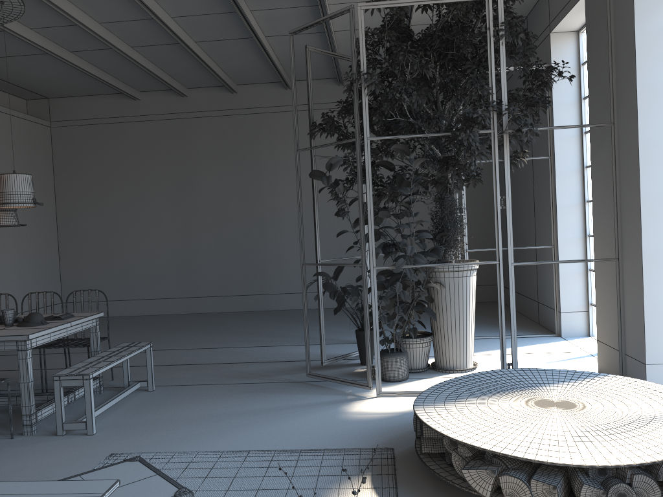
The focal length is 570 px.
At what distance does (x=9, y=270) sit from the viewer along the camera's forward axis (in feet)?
32.0

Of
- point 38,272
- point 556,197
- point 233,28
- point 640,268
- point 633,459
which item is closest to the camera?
point 633,459

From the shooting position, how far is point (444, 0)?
4866 mm

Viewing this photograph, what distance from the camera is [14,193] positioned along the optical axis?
5.04 meters

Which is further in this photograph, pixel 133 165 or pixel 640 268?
pixel 133 165

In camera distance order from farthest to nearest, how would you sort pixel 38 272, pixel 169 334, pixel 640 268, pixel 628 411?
pixel 38 272, pixel 169 334, pixel 640 268, pixel 628 411

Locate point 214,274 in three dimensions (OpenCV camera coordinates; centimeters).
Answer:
(-225, 51, 1107)

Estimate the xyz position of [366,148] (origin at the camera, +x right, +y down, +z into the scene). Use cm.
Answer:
(30, -86, 495)

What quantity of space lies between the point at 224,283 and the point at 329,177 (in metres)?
6.65

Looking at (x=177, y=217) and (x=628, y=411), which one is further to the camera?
(x=177, y=217)

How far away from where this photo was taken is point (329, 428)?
430 cm

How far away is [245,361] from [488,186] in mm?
6055

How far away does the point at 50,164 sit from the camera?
36.6 feet

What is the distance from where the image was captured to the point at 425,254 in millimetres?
5405

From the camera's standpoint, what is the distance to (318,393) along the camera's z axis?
5.22 metres

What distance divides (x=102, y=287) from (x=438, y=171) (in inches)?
327

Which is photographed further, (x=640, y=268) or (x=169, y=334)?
(x=169, y=334)

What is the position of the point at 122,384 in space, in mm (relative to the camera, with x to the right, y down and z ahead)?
(-2156, 1403, 5910)

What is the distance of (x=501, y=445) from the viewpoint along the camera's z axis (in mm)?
2864

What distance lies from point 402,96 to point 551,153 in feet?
10.3

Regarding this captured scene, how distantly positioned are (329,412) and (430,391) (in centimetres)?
112

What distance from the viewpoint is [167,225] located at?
11.1 m

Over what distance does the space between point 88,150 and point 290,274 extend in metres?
4.63
